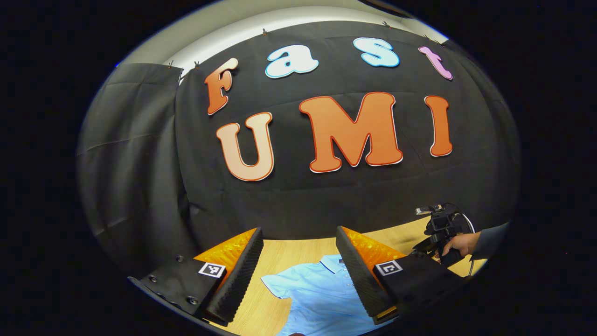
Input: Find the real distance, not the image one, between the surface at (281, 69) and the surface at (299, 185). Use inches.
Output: 24.4 inches
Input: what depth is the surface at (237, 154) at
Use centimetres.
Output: 66.5 centimetres
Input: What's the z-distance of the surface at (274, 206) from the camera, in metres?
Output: 0.684 metres
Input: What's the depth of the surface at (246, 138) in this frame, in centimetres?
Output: 64.2 centimetres
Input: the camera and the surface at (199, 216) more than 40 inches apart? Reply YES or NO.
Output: NO
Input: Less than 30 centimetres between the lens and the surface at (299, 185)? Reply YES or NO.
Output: NO
